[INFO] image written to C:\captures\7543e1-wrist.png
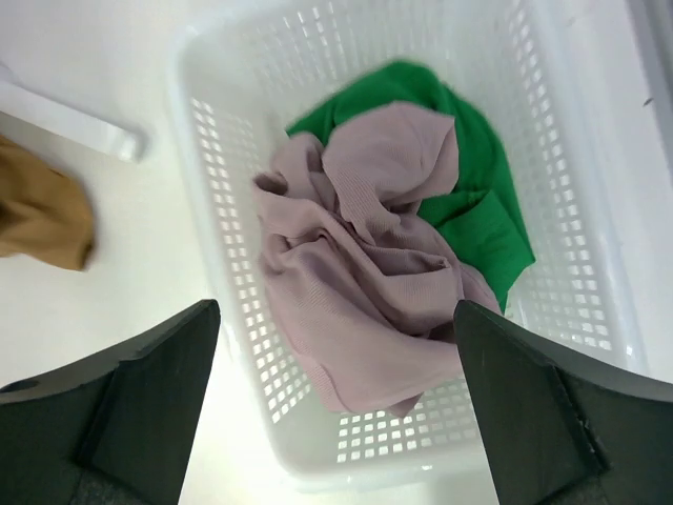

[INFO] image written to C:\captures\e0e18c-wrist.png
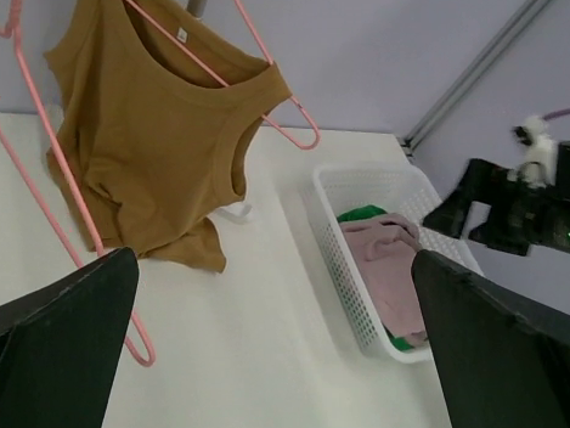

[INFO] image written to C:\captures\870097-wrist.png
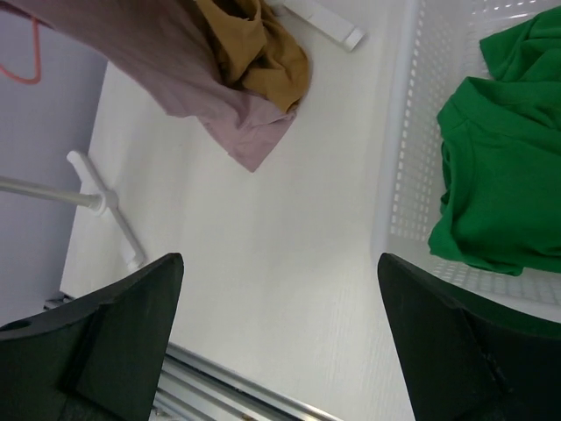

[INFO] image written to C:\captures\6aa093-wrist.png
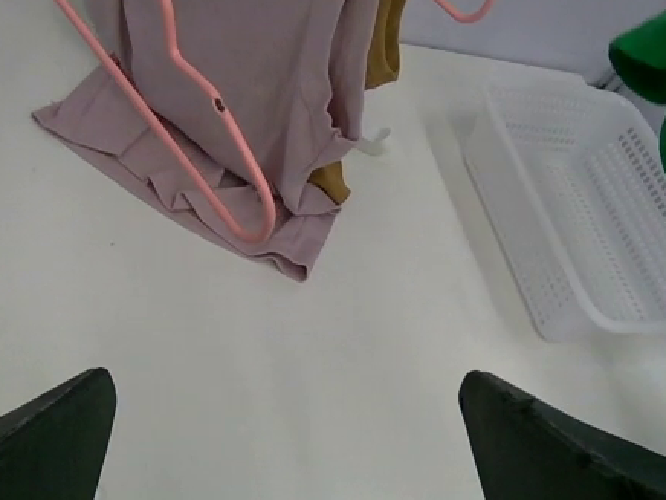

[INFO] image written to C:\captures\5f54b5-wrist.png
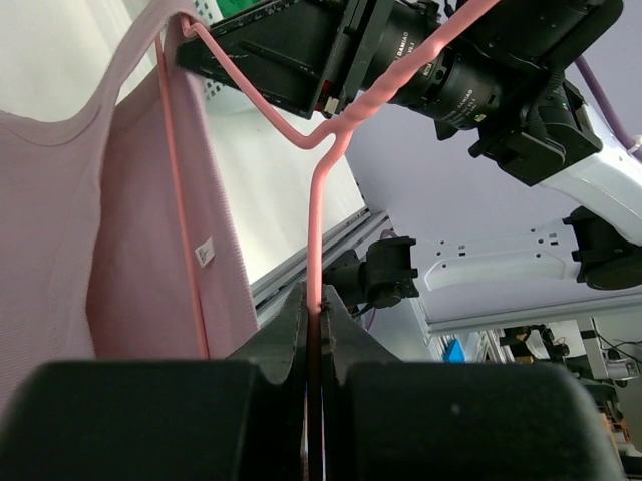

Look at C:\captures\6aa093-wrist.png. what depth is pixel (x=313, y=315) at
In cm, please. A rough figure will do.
Pixel (x=313, y=315) sits about 58 cm away.

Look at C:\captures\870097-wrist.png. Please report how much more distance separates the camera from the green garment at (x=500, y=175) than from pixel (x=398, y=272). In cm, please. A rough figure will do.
By about 19 cm.

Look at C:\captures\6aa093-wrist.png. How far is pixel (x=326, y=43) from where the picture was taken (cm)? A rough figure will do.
45 cm.

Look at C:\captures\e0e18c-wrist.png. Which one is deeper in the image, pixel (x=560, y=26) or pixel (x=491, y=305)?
Pixel (x=560, y=26) is further.

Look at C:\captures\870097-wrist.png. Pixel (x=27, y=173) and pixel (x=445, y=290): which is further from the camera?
That's pixel (x=27, y=173).

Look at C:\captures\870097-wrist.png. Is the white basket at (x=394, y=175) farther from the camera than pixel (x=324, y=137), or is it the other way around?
Pixel (x=324, y=137), it's more distant.

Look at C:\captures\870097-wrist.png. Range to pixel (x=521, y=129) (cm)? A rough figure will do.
Maybe 31 cm.

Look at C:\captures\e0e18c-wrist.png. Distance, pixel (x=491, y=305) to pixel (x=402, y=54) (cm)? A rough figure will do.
roughly 89 cm

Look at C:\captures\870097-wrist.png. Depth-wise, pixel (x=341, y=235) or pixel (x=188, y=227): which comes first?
Pixel (x=341, y=235) is closer.

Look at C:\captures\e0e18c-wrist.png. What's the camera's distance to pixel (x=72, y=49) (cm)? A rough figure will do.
Looks like 57 cm.

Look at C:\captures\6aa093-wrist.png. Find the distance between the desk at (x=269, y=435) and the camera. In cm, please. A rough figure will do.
50 cm from the camera.

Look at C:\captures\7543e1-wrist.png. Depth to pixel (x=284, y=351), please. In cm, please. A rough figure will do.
Close to 33 cm.

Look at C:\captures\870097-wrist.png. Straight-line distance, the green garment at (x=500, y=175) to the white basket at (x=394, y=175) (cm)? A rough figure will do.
Roughly 10 cm in a straight line.

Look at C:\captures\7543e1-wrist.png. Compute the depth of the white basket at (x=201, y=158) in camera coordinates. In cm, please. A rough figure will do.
I'd say 30 cm.

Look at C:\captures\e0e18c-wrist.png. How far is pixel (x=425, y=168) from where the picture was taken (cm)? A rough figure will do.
Its depth is about 117 cm.

